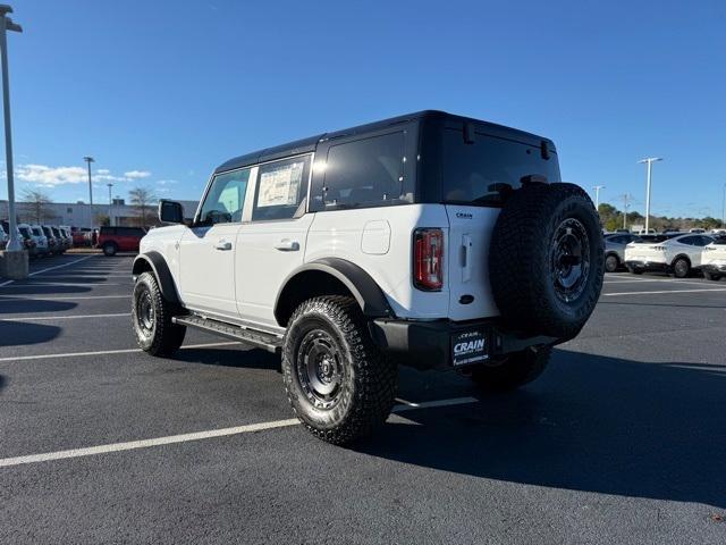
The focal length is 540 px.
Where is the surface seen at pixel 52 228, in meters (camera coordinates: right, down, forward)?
(-17.45, -2.46, 30.44)

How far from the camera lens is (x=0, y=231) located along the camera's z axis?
19672 mm

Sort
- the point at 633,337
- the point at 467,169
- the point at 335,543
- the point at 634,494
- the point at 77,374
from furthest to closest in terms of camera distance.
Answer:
the point at 633,337 → the point at 77,374 → the point at 467,169 → the point at 634,494 → the point at 335,543

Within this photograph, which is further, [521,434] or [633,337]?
[633,337]

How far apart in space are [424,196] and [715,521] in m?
2.31

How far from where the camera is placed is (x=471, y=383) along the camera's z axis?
534 centimetres

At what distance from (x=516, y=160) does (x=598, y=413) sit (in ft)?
7.13

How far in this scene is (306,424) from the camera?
12.4ft

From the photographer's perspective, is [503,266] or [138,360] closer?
[503,266]

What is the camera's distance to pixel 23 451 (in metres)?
3.51

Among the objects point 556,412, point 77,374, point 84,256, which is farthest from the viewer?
point 84,256

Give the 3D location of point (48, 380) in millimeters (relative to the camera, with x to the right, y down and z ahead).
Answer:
(-2988, 1028, 5137)

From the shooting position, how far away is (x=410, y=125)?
11.7 ft

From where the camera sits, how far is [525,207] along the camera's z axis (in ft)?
11.4

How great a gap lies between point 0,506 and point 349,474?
1.86 metres

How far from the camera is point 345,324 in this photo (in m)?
3.49

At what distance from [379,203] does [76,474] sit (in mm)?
2472

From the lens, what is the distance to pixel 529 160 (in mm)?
4301

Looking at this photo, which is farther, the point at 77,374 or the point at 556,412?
the point at 77,374

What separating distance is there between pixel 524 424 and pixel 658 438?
3.02ft

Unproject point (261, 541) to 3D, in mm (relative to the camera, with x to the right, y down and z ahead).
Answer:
(-477, 1261, 2545)

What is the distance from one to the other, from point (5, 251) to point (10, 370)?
13.7 m

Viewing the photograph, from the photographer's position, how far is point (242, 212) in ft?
16.7
